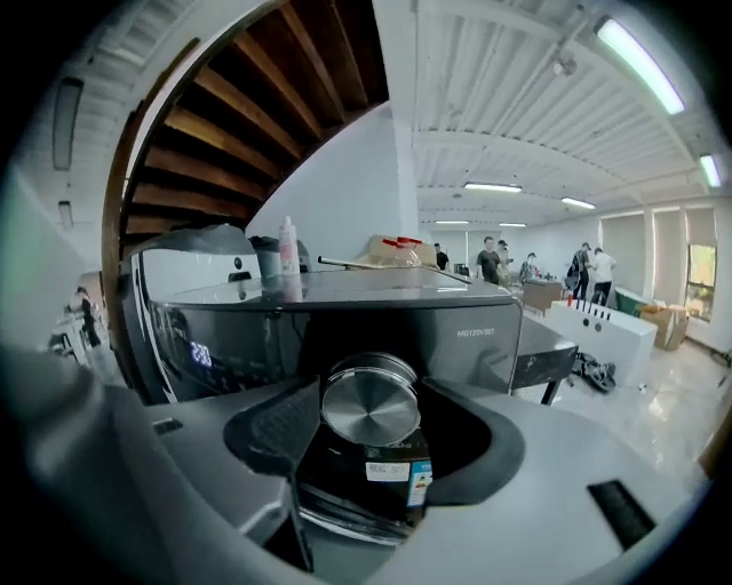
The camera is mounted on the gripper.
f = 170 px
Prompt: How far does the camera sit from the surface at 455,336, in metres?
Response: 0.099 metres

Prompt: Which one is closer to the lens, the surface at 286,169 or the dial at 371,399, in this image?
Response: the dial at 371,399

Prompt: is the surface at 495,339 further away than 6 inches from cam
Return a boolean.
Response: false

